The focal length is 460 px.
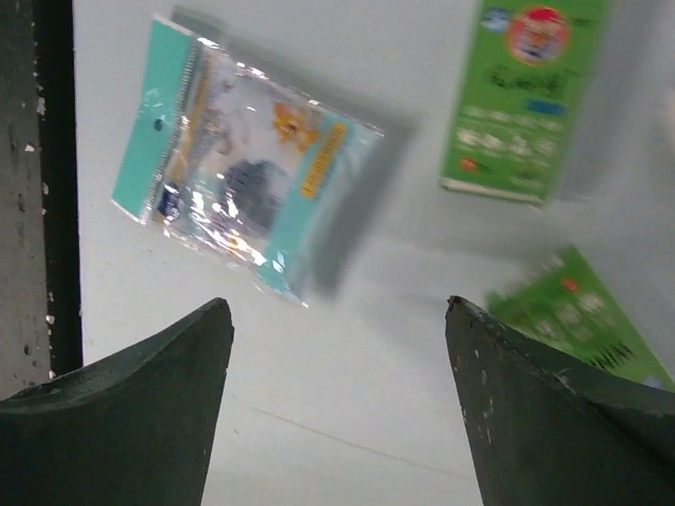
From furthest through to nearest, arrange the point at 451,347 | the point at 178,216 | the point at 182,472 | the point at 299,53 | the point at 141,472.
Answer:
the point at 178,216
the point at 299,53
the point at 451,347
the point at 182,472
the point at 141,472

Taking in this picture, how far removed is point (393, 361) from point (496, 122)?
99mm

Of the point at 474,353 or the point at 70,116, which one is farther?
the point at 70,116

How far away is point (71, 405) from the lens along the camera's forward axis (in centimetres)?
6.4

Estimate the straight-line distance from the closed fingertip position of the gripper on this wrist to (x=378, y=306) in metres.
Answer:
0.034

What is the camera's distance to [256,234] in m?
0.176

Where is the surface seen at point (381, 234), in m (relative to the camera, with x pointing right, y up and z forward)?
(0.016, 0.007, 0.172)

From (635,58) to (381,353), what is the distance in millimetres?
133

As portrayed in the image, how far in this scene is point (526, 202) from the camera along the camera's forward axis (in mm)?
143

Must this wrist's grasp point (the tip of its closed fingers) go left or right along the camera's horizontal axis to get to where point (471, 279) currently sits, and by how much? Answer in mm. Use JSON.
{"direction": "right", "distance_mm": 49}

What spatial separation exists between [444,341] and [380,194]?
0.062 metres

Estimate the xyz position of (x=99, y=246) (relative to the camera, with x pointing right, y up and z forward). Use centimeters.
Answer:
(-11.0, 0.3, 20.9)

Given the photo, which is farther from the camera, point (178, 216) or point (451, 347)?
point (178, 216)

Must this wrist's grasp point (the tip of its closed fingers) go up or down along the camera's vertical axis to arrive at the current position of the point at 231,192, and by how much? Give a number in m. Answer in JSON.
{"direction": "up", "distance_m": 0.041}

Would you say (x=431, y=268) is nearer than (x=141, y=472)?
No

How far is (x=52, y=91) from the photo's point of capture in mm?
195

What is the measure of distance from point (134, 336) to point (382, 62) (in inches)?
6.54

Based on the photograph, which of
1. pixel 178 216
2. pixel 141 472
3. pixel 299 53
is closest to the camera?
pixel 141 472

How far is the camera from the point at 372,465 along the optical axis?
19.9 cm

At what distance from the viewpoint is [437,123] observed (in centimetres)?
15.6

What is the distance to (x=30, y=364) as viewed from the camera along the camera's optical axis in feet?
0.775

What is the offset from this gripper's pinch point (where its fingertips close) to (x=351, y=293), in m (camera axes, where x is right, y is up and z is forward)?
(0.006, 0.002, 0.031)

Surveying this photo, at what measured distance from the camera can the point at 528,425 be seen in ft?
0.277

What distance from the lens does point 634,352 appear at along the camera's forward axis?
14.0cm

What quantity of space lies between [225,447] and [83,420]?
17.2 centimetres

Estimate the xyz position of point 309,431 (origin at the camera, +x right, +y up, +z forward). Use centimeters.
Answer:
(-1.3, -8.0, 20.3)

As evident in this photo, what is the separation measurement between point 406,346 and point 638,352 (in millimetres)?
78
